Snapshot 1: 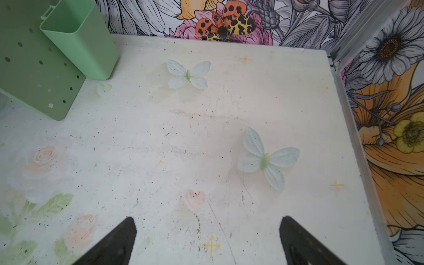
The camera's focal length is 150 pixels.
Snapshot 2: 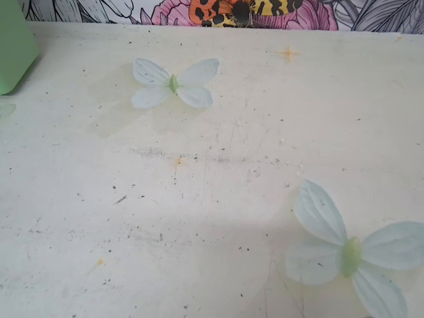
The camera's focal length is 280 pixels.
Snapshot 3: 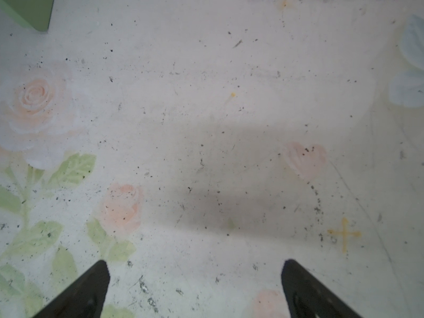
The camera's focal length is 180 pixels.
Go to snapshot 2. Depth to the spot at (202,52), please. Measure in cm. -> 35.5
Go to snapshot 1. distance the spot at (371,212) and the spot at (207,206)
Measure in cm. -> 26.4
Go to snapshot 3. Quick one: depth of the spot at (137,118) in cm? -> 17.5
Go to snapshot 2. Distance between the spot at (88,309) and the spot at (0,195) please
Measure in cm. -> 13.2
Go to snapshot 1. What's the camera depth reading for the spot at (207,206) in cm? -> 24.0
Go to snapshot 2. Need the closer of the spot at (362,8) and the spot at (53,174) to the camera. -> spot at (53,174)
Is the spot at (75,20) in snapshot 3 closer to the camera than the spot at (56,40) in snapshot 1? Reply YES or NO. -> YES
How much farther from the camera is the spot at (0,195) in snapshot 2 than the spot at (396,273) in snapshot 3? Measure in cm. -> 8.8
